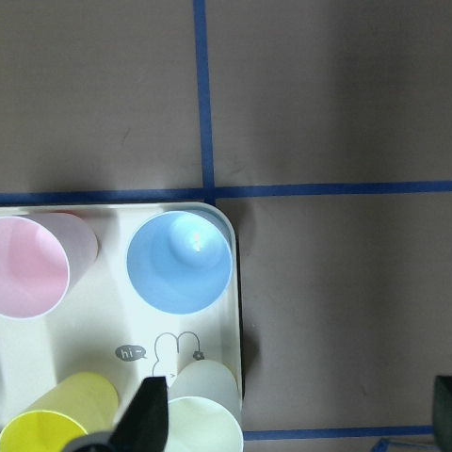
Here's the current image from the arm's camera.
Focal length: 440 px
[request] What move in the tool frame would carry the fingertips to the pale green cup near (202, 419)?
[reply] 7.9 centimetres to the left, 15.2 centimetres down, 23.7 centimetres forward
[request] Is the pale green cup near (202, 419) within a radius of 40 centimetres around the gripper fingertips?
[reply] Yes
